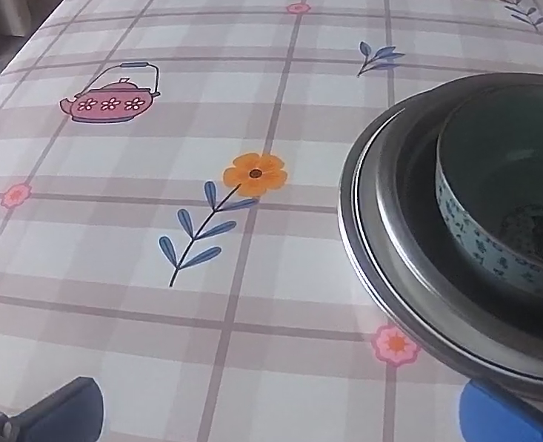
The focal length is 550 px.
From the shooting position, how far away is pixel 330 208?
0.296 metres

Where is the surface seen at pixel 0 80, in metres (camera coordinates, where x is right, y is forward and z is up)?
(-0.236, 0.431, 0.125)

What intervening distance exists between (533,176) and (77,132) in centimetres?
28.7

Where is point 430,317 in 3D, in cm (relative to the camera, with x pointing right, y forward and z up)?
(5.9, 19.7, -3.5)

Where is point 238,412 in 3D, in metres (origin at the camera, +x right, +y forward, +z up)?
(-0.014, 0.221, -0.080)

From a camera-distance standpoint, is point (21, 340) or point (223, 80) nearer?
point (21, 340)

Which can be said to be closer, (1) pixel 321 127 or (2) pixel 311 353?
(2) pixel 311 353

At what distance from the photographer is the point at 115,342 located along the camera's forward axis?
0.247 m

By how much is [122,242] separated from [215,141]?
92mm

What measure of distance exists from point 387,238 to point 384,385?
6.3 cm

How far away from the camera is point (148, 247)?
286mm

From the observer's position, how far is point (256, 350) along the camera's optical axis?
241 millimetres

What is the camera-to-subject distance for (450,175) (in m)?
0.224

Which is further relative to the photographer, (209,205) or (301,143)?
(301,143)

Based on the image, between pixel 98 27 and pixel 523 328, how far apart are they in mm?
437

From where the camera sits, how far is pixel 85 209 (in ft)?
1.013

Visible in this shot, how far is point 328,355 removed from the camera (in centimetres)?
23.6

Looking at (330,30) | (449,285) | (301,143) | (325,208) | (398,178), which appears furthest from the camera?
(330,30)

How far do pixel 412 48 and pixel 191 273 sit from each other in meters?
0.256

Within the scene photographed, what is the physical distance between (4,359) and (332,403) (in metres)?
0.158

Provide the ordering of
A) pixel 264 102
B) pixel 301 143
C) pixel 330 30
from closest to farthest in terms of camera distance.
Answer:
1. pixel 301 143
2. pixel 264 102
3. pixel 330 30

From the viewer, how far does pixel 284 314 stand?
253mm

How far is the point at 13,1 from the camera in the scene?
1.451 meters
